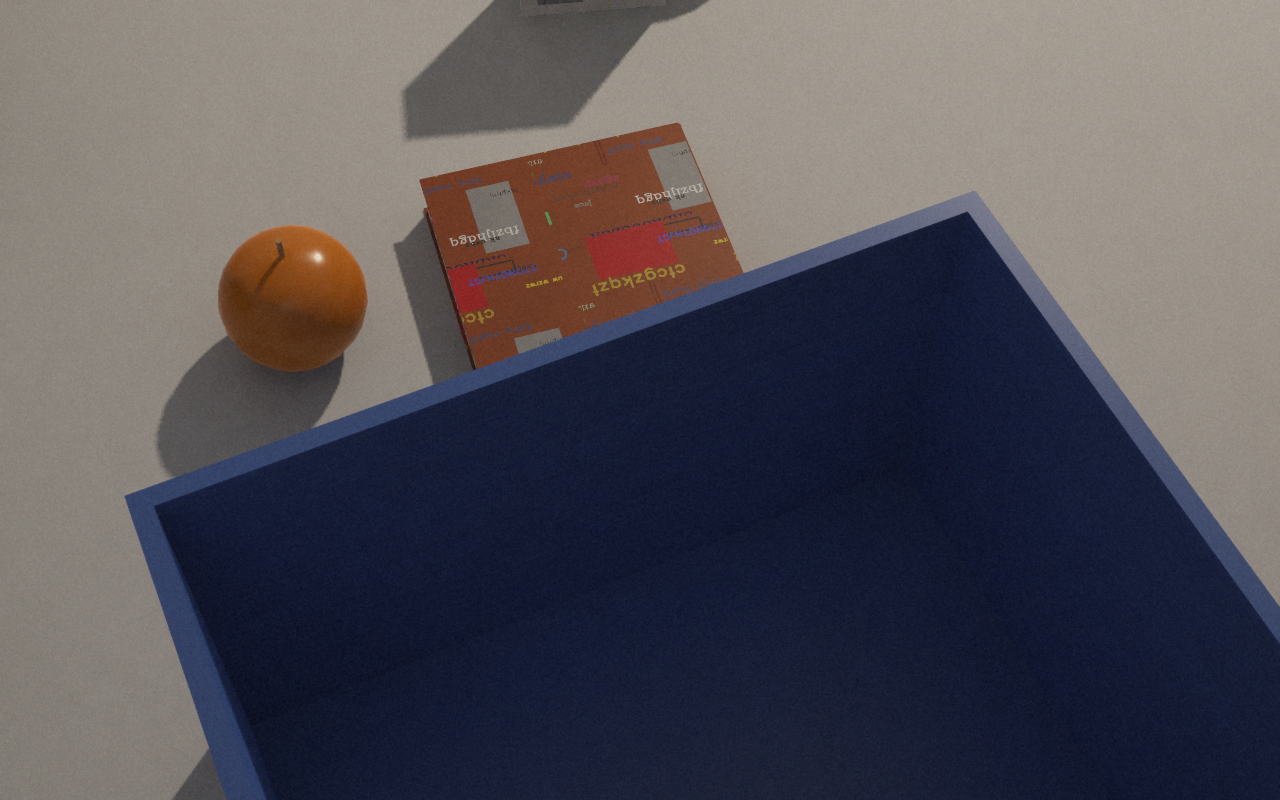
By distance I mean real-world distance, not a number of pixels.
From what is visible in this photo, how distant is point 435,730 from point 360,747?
0.095 feet

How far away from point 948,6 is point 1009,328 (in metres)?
0.346

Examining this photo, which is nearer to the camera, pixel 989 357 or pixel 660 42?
pixel 989 357

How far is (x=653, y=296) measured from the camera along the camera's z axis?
763mm

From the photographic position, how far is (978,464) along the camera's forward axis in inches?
26.10

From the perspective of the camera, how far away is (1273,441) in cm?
74.9

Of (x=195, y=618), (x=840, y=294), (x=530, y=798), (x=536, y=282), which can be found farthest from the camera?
(x=536, y=282)

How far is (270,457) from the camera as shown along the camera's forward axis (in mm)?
540

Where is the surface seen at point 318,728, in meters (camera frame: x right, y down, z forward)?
(-0.123, 0.126, 0.669)

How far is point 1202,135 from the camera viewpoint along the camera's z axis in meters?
0.847

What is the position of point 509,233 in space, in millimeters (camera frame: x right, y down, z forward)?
(-58, -75, 782)

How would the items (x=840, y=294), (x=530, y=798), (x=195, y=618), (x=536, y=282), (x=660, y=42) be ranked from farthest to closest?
(x=660, y=42)
(x=536, y=282)
(x=530, y=798)
(x=840, y=294)
(x=195, y=618)

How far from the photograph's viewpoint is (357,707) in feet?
2.211

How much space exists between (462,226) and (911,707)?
291 millimetres

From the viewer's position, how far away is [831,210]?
819 mm

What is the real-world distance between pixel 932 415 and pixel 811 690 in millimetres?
118

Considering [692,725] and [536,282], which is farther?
[536,282]

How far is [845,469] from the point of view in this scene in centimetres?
71.5

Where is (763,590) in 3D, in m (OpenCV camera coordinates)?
(0.050, 0.077, 0.704)

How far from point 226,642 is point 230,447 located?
14.9cm

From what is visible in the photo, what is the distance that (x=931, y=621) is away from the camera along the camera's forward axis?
0.696m

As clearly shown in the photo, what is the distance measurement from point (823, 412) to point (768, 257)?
0.152 metres
